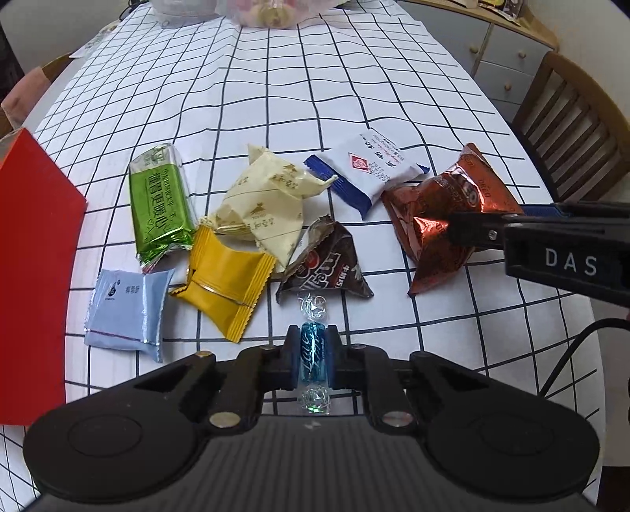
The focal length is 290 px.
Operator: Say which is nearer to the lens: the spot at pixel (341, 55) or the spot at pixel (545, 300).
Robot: the spot at pixel (545, 300)
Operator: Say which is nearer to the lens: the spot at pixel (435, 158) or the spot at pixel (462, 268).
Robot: the spot at pixel (462, 268)
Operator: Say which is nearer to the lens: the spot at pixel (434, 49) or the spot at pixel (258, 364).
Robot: the spot at pixel (258, 364)
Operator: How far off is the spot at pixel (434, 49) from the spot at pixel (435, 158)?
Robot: 28.8 cm
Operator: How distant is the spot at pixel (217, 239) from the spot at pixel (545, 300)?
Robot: 25.8 cm
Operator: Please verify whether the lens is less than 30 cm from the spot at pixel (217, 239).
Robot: yes
